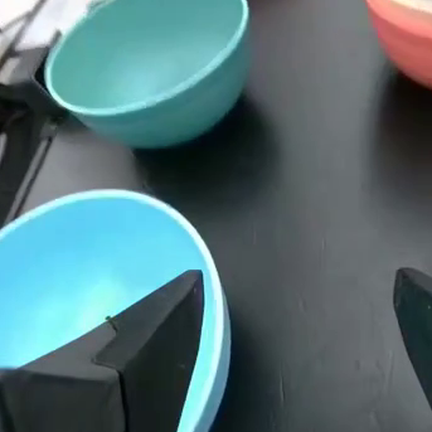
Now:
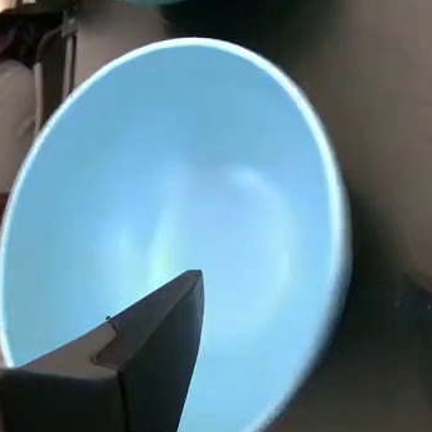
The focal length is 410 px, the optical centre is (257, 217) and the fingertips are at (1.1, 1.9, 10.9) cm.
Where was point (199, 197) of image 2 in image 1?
[107, 305]
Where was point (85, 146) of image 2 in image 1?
[35, 248]
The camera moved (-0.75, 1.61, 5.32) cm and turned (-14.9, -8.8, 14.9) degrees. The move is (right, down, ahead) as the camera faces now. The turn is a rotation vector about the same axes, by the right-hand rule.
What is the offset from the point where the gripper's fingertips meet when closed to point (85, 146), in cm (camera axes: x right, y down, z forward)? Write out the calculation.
Same point in image 1: (35, 248)
Lens distortion: small
Without the rotation = (35, 248) rotated by (14.9, 8.8, -14.9) degrees = (112, 188)
Disparity in y = 188 − 146 = 42 px
Pixels from centre = 188 − 217 = -29 px
Depth = (focal length × move down − pixels from centre × move ahead) ÷ disparity = (410 × 1.61 − (-29) × 5.32) ÷ 42 = (660.1 − (-154.28)) ÷ 42 = 814.38 ÷ 42 = 19.4 cm
Right of the camera = (x − centre x) × depth ÷ focal length = (85 − 257) × 19.4 ÷ 410 = -8.1 cm
Down from the camera = (y − centre y) × depth ÷ focal length = (146 − 217) × 19.4 ÷ 410 = -3.4 cm
From the fingertips = (right, down, depth) − fingertips = (-8.1, -3.4, 19.4) − (1.1, 1.9, 10.9) = (-9.2, -5.3, 8.5) cm
Between the fingers? no
